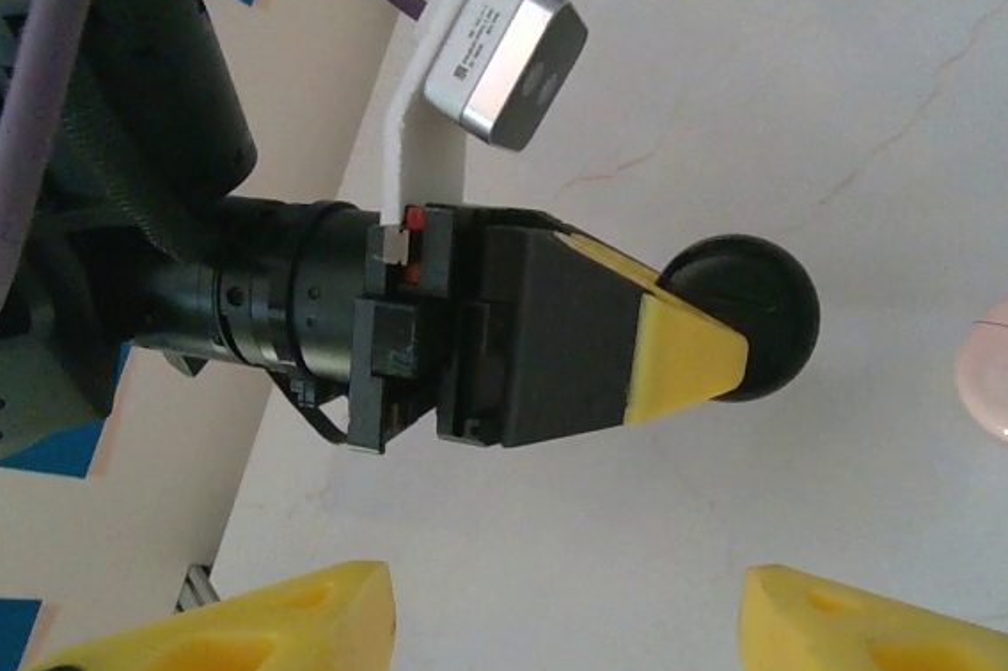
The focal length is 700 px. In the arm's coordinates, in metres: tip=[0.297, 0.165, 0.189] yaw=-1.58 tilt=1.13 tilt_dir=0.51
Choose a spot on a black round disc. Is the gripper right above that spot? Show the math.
Black round disc: at (748, 283)
Going straight down, the gripper lands at: (1000, 638)
Offset right in the picture ≈ -0.016 m
Offset up in the picture ≈ 0.091 m
Picture right, in the arm's axes = (cos(yaw), sin(yaw)) = (cos(-1.58), sin(-1.58)) = (-0.009, -1.000)
Picture up, in the arm's axes = (-sin(yaw), cos(yaw)) = (1.000, -0.009)
Move = offset right × picture right + offset up × picture up = -0.016 × (-0.009, -1.000) + 0.091 × (1.000, -0.009) = (0.091, 0.015) m
Goal = tip + move = (0.297, 0.165) + (0.091, 0.015) = (0.388, 0.180) m
Length of the move = √(0.091² + 0.015²) = 0.092 m
Lined up (within 0.02 m)? 0.092 ≥ 0.02, so no
